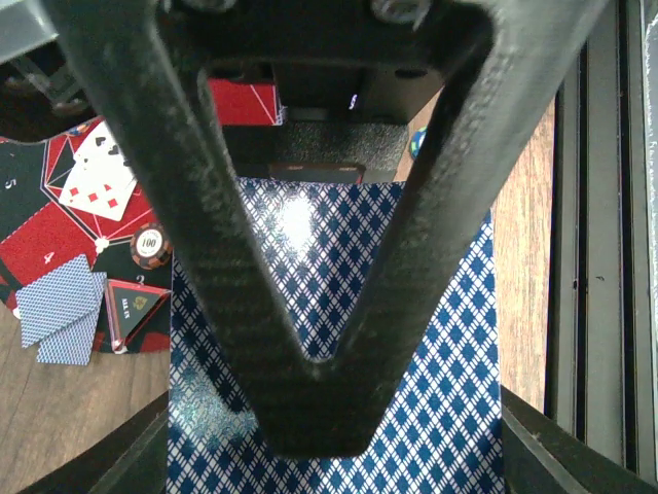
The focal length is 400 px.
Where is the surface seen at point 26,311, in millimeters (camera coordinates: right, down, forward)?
(-299, 59, 388)

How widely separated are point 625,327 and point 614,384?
0.135 ft

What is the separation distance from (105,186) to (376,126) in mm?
361

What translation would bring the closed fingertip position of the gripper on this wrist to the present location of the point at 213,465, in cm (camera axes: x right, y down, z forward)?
(-2.2, 0.3, -2.5)

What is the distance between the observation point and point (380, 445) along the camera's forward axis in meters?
0.07

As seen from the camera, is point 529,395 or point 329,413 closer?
point 329,413

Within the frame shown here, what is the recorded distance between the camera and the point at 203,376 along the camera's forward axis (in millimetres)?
72

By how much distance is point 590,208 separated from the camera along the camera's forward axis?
0.30m

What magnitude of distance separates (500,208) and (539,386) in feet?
0.45

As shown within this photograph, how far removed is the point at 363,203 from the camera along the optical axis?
0.257 ft

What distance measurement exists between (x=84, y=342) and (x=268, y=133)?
327 mm

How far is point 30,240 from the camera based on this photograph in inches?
16.29

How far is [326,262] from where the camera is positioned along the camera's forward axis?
77 mm

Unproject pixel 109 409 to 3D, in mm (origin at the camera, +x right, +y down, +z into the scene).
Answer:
(-194, 138, 346)

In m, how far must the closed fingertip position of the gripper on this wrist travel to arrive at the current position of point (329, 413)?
0.04

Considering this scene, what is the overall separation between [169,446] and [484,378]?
6.0 cm

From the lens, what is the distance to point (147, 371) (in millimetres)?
349

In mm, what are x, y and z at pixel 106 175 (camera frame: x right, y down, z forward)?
(-233, -77, 411)

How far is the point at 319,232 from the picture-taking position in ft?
0.25

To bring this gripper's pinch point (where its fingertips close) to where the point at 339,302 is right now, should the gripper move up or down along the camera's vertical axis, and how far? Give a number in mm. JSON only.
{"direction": "up", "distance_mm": 25}

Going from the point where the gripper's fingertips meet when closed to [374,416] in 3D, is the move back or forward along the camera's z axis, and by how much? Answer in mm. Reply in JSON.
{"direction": "back", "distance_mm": 34}

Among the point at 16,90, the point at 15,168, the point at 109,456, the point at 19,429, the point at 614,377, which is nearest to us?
the point at 109,456

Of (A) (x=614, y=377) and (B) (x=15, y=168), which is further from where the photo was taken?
(B) (x=15, y=168)

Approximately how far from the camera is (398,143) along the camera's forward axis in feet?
0.48

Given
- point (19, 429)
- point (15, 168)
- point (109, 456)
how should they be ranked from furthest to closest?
point (15, 168), point (19, 429), point (109, 456)

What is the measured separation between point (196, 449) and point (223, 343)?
27 millimetres

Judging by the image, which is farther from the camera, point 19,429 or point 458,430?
point 19,429
